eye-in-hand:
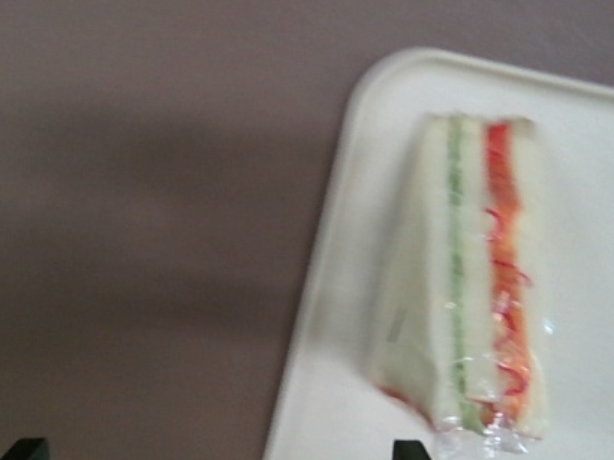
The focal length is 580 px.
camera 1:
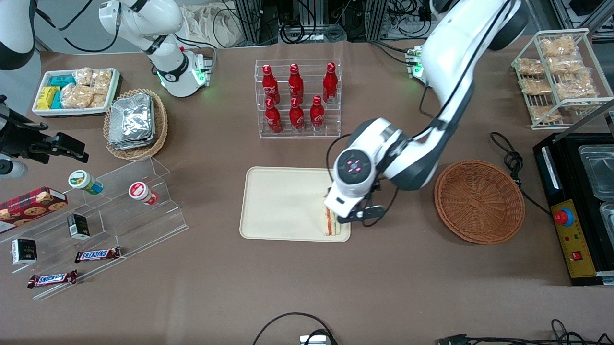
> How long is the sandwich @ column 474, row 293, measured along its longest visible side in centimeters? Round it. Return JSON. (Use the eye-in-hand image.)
{"estimate_cm": 15}
